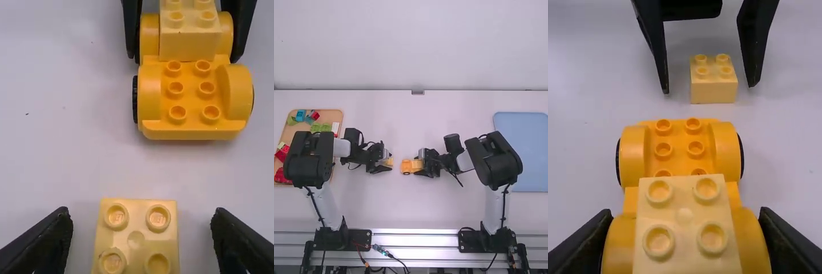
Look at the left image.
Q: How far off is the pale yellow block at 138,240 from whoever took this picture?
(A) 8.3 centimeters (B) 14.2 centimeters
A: (A) 8.3 centimeters
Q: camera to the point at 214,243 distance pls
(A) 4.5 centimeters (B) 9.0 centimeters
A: (B) 9.0 centimeters
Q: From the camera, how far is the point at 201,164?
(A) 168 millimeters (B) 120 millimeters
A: (B) 120 millimeters
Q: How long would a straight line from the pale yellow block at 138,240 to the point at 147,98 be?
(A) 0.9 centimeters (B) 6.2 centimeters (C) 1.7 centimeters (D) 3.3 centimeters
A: (B) 6.2 centimeters
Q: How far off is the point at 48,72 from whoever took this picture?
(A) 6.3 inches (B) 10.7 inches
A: (A) 6.3 inches
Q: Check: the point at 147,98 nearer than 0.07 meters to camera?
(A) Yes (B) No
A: (B) No
